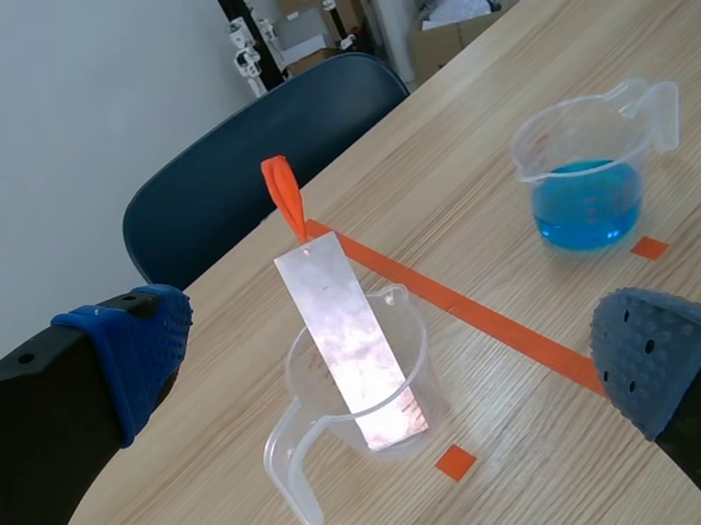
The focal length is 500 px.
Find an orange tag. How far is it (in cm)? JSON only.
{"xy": [281, 183], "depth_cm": 31.9}
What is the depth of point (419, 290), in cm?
43.6
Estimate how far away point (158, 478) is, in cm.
41.9
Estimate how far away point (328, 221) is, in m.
0.561
